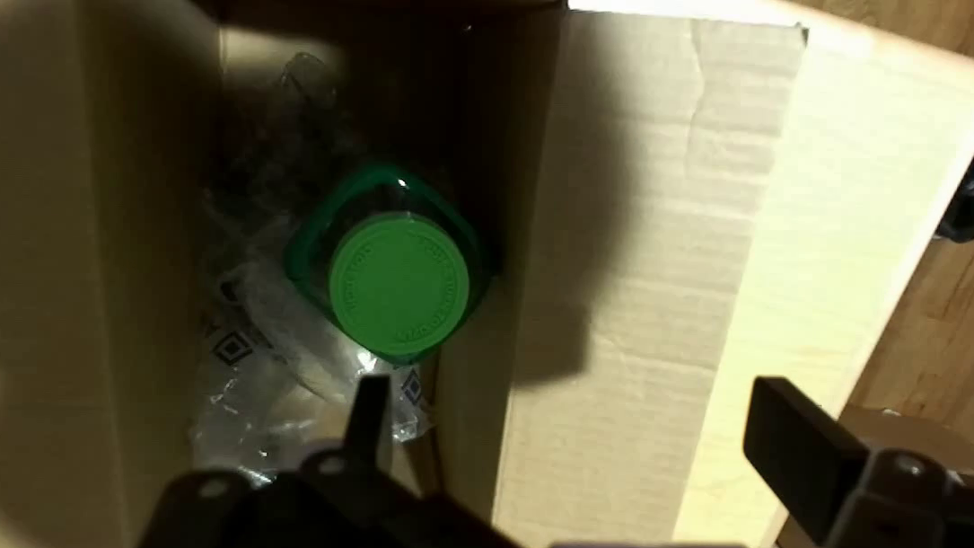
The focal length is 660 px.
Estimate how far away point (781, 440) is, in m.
0.143
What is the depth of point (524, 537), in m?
0.316
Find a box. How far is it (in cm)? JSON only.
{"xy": [604, 122], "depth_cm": 24.4}
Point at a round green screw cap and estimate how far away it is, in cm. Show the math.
Location: (400, 281)
Opposite edges: (364, 221), (432, 346)
Span in pixels = sqrt((432 - 364)**2 + (346 - 221)**2) = 142 px
Physical span ~ 5.9 cm
Distance = focal length * physical span / span in pixels = 660 * 5.9 / 142 = 27.4 cm
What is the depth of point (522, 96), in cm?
28.7
